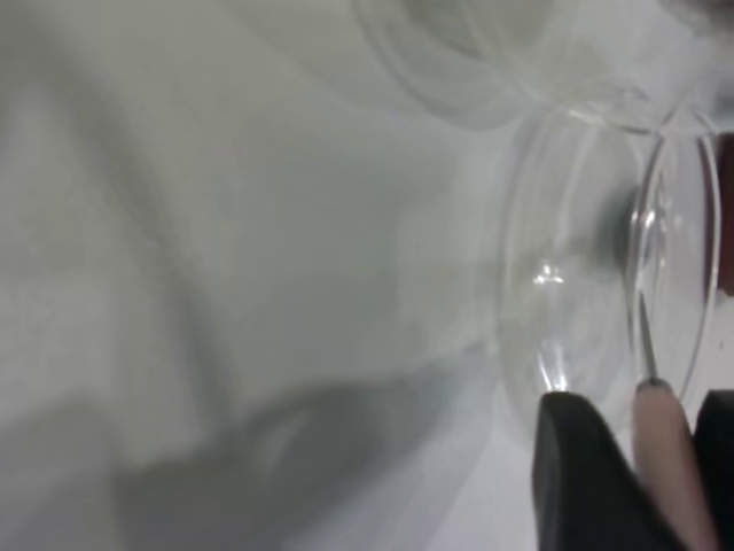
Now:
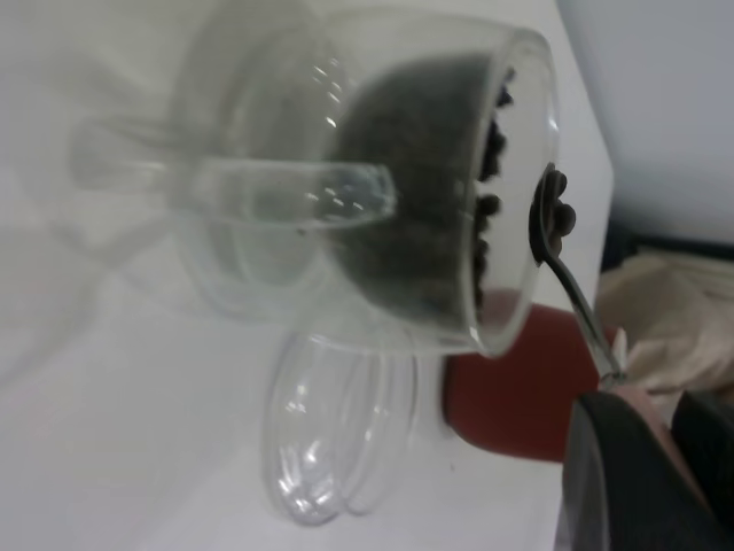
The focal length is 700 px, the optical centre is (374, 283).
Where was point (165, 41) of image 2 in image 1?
out of view
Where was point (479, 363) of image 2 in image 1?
out of view
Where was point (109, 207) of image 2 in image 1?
out of view
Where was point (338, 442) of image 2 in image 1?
[600, 311]
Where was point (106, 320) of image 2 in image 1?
[231, 93]
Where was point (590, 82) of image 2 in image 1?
out of view
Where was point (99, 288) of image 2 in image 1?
[205, 24]
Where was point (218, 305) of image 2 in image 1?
[418, 83]
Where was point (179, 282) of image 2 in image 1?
[349, 32]
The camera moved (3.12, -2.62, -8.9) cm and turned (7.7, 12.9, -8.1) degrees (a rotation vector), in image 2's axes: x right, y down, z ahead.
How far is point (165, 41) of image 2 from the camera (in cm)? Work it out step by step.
Same point in image 1: out of view, so can't triangulate
Estimated depth ≈ 18.3 cm
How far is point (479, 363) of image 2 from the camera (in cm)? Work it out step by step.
Same point in image 1: out of view, so can't triangulate
Estimated depth ≈ 39.8 cm
